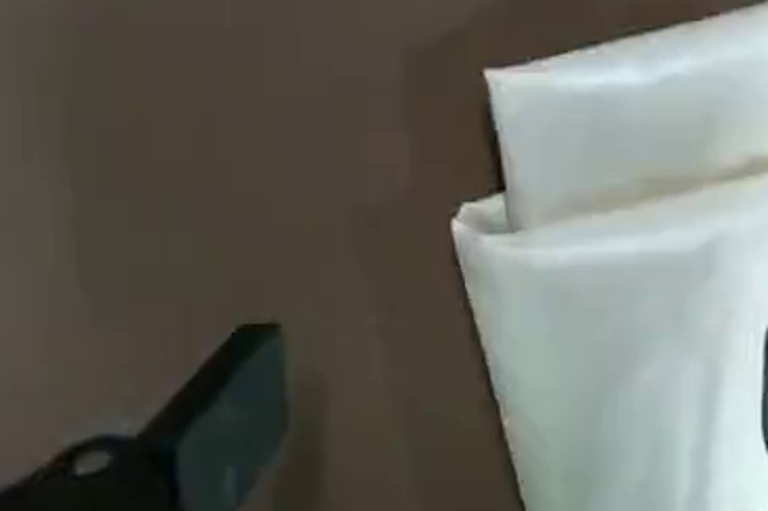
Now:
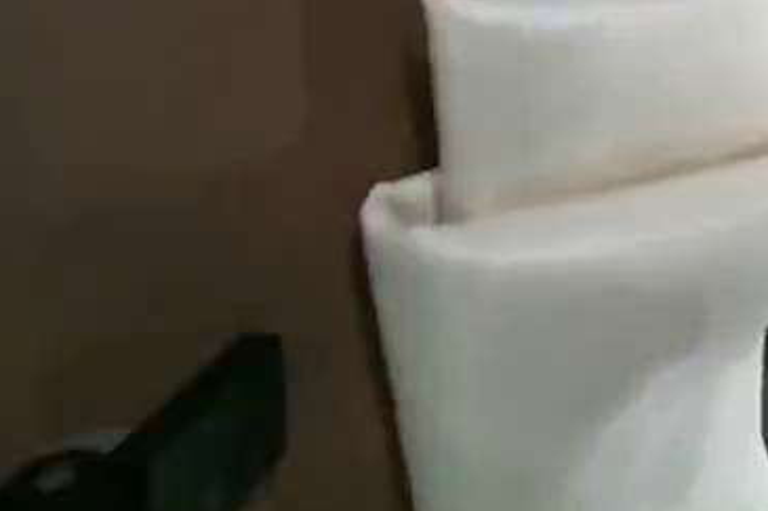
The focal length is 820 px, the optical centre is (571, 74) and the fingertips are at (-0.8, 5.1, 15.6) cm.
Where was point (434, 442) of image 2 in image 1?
[512, 385]
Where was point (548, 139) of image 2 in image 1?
[581, 168]
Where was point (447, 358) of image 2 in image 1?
[515, 326]
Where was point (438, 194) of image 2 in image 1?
[507, 210]
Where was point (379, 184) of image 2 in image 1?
[465, 204]
